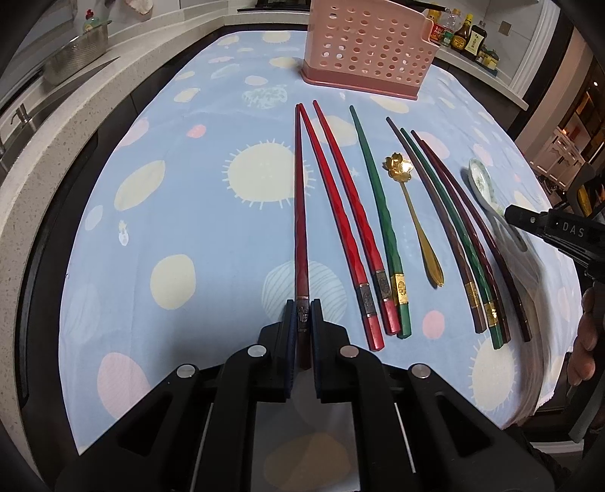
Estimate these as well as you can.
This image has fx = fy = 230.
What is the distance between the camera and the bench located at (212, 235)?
13.9 cm.
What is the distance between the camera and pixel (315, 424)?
9.6 cm.
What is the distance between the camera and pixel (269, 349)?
7.4 cm.
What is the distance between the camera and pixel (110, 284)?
11.5 cm.
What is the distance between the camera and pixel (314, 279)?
13.4 cm.
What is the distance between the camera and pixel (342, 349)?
7.5 cm.
